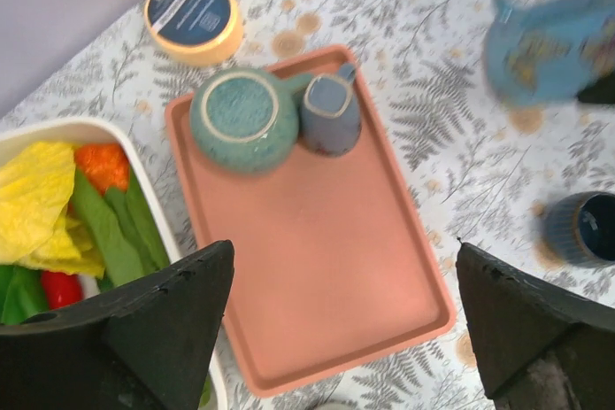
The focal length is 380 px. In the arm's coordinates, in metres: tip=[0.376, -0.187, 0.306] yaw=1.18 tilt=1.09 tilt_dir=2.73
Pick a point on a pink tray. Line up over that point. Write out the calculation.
Pink tray: at (339, 299)
Spot straight below the gripper: (332, 272)
Error right in the image: about 0.007 m
Error up in the image: about -0.028 m
Image right, in the arm's axes = (cos(yaw), sin(yaw)) = (cos(1.18), sin(1.18)) = (0.381, 0.925)
Image up, in the arm's axes = (-sin(yaw), cos(yaw)) = (-0.925, 0.381)
Move = error right * image right + error up * image up = 0.007 * (0.381, 0.925) + (-0.028) * (-0.925, 0.381) = (0.029, -0.004) m
New position = tip + move = (0.376, -0.187) + (0.029, -0.004) = (0.405, -0.191) m
Distance to move = sqrt(0.029^2 + (-0.004)^2) = 0.029 m
Lined up to begin with (within 0.02 m)? 0.029 >= 0.02, so no
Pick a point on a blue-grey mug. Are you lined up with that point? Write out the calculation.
Blue-grey mug: at (592, 221)
Spot straight below the gripper: (332, 272)
Error right in the image: about 0.311 m
Error up in the image: about 0.062 m
Image right, in the arm's axes = (cos(yaw), sin(yaw)) = (cos(1.18), sin(1.18)) = (0.381, 0.925)
Image up, in the arm's axes = (-sin(yaw), cos(yaw)) = (-0.925, 0.381)
Move = error right * image right + error up * image up = 0.311 * (0.381, 0.925) + 0.062 * (-0.925, 0.381) = (0.061, 0.311) m
New position = tip + move = (0.376, -0.187) + (0.061, 0.311) = (0.437, 0.124) m
Distance to move = sqrt(0.061^2 + 0.311^2) = 0.317 m
Lined up (within 0.02 m)? 0.317 >= 0.02, so no
